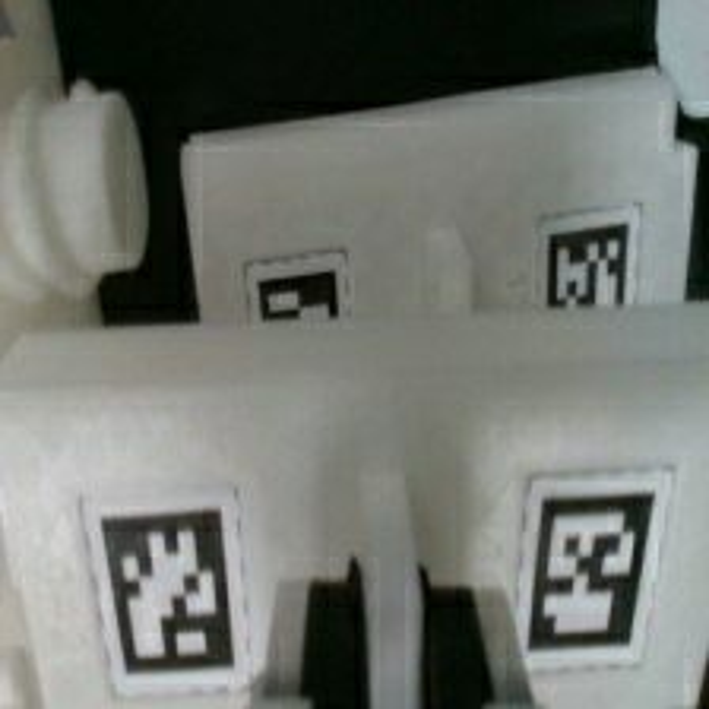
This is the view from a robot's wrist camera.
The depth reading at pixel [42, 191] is 9.3 centimeters.
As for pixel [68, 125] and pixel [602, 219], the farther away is pixel [602, 219].
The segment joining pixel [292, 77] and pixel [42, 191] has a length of 5.8 centimeters.
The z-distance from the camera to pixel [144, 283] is 13.6 centimeters.
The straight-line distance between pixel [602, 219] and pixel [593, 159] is 0.9 centimeters.
